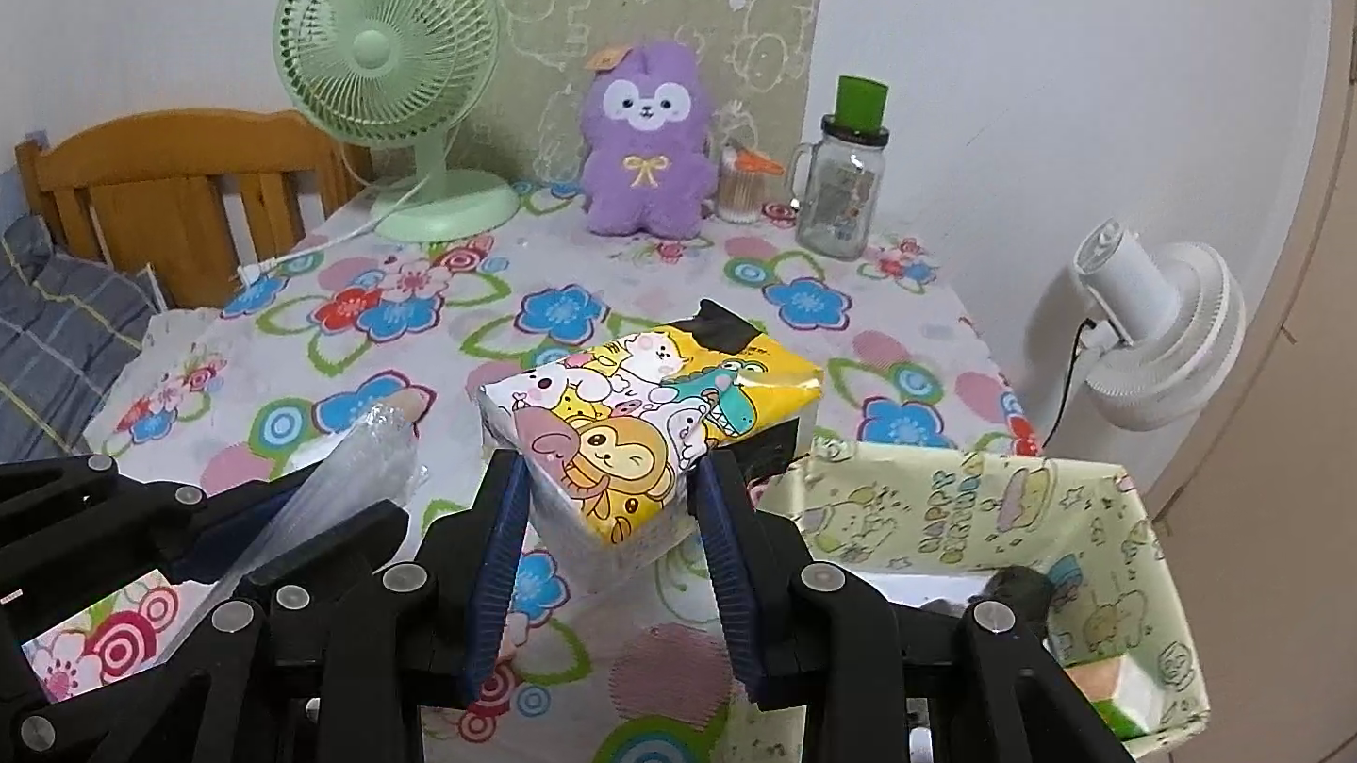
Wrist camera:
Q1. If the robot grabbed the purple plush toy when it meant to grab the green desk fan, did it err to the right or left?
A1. Right.

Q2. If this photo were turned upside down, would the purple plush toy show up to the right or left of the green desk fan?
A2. Left.

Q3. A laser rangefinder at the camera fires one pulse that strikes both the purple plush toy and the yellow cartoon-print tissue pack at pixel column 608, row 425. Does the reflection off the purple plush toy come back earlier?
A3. No.

